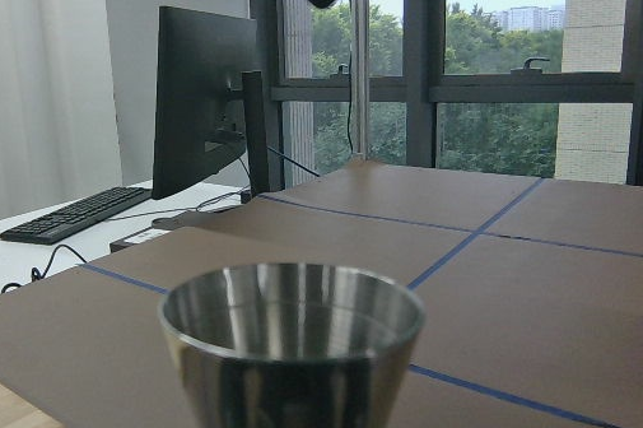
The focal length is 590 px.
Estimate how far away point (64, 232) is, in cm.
128.1
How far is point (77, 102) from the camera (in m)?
2.536
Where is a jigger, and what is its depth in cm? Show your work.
Pixel: (265, 394)
Endpoints: (180, 376), (401, 376)
Size in the image = 401 - 180 = 221 px
Real size ~ 8.8 cm
Depth = focal length * real size / size in the image = 590 * 8.8 / 221 = 23.5 cm
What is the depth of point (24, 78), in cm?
255.4
